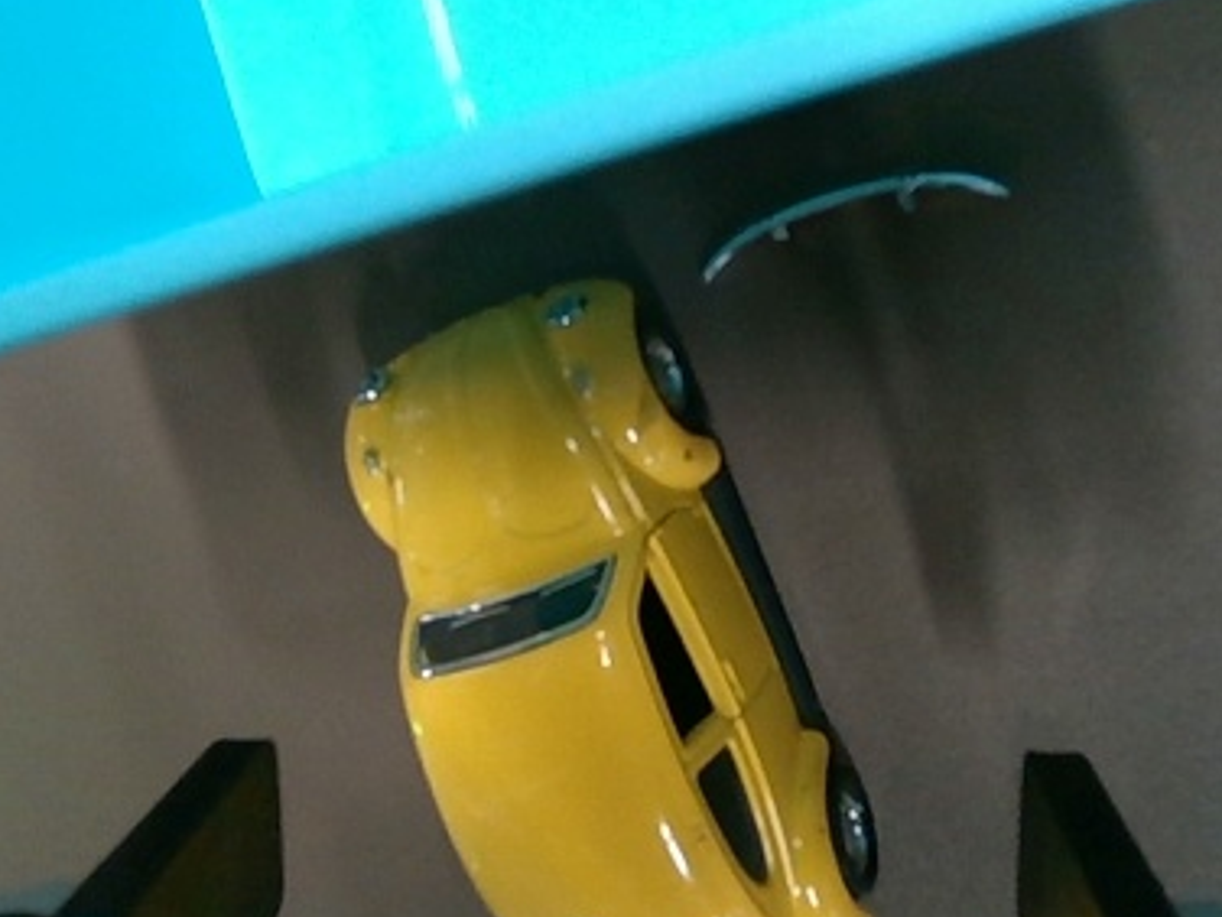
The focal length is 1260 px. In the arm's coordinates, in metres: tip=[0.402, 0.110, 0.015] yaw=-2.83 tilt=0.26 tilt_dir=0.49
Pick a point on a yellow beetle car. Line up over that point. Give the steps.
Yellow beetle car: pixel (645, 785)
Where the gripper would land: (652, 822)
Offset right in the picture ≈ 0.002 m
Offset up in the picture ≈ 0.010 m
Picture right, in the arm's axes = (cos(yaw), sin(yaw)) = (cos(-2.83), sin(-2.83)) = (-0.952, -0.307)
Picture up, in the arm's axes = (-sin(yaw), cos(yaw)) = (0.307, -0.952)
Move = offset right × picture right + offset up × picture up = 0.002 × (-0.952, -0.307) + 0.010 × (0.307, -0.952) = (0.001, -0.010) m
New position = tip + move = (0.402, 0.110) + (0.001, -0.010) = (0.403, 0.100) m
Distance to move = √(0.001² + (-0.010)²) = 0.010 m
Lined up already (within 0.02 m)? 0.010 < 0.02, so yes
